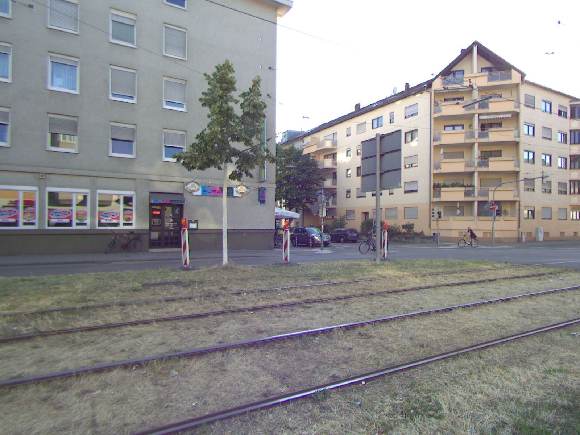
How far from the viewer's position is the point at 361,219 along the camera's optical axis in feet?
139

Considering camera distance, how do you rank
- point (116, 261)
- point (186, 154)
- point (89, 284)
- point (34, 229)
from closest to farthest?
point (89, 284) < point (186, 154) < point (116, 261) < point (34, 229)

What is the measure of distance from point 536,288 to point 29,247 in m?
19.3

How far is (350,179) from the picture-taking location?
48845 millimetres

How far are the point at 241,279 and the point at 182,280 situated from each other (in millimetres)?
1329

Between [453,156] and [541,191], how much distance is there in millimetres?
11558

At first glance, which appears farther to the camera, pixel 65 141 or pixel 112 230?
pixel 65 141

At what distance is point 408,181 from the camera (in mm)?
39897

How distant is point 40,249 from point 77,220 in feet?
6.23

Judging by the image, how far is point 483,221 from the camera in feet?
112

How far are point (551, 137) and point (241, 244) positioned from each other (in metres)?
37.4

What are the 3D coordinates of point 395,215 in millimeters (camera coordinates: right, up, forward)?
(12413, 207, 41383)

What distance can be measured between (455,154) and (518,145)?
6.09 m

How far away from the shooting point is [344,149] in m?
50.2

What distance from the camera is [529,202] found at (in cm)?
3619

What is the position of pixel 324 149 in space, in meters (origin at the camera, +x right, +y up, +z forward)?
(5.36, 9.96, 54.22)

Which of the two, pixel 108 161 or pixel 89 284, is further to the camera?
pixel 108 161

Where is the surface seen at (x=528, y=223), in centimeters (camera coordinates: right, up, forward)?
(2483, -59, 3610)

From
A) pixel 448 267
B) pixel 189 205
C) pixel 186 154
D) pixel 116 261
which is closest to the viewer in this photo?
pixel 186 154

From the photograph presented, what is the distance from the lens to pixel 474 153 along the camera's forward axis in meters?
34.5

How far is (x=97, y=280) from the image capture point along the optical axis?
310 inches

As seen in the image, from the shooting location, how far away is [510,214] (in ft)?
113

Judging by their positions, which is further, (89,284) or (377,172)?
(377,172)
